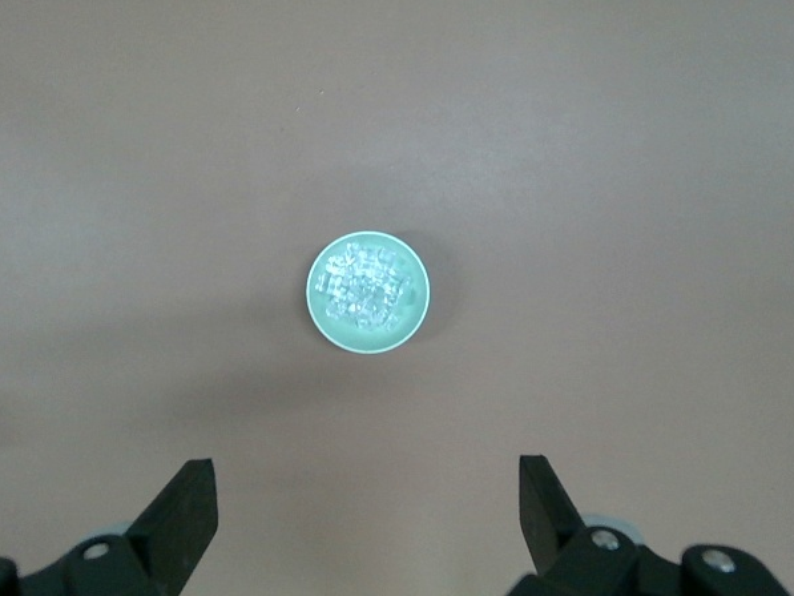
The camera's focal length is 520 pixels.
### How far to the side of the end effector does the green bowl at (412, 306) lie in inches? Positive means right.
+1.1

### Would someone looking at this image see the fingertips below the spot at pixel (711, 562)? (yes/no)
No

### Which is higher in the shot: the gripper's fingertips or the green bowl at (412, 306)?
The green bowl at (412, 306)

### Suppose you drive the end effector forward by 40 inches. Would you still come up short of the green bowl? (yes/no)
No

